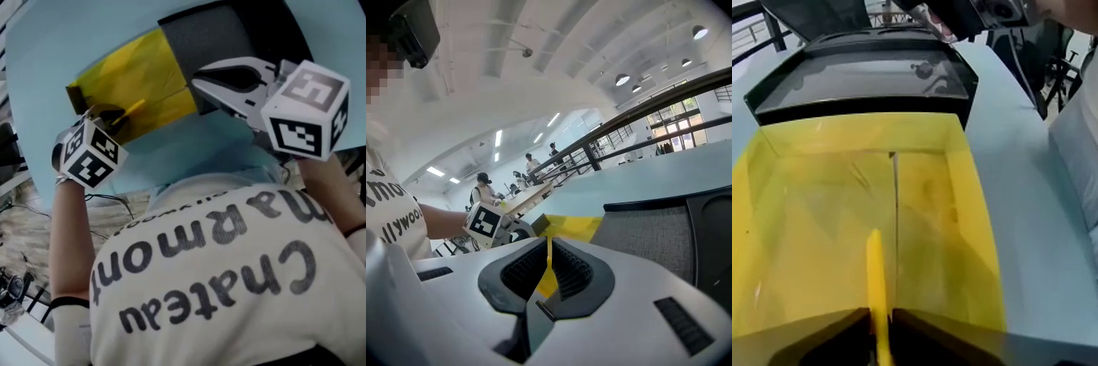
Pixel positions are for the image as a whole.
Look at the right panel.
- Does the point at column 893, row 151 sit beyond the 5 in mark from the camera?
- Yes.
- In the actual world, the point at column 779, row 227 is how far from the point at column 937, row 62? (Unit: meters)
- Straight line: 0.237 m.
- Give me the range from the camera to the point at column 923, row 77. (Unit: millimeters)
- Approximately 174 mm.
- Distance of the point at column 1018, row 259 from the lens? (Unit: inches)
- 5.5 in from the camera.
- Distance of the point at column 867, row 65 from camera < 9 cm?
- No.
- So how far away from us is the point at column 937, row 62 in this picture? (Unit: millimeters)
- 203 mm or so.
